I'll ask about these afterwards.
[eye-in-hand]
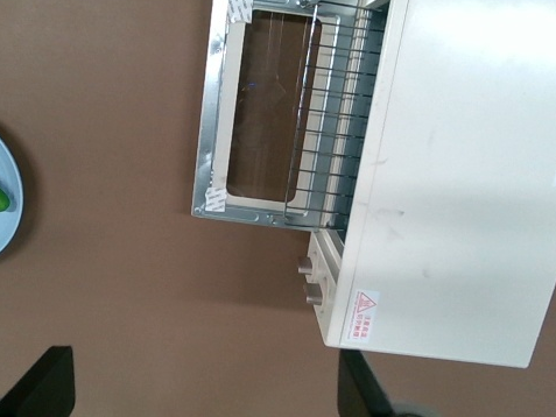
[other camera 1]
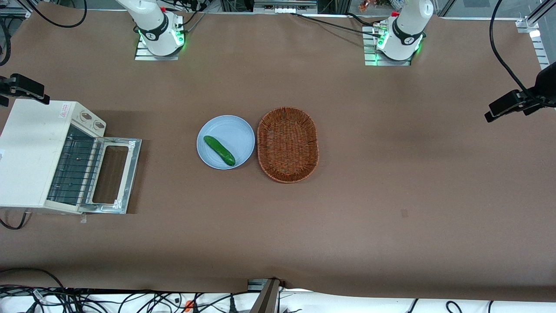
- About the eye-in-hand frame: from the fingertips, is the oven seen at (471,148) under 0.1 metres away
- No
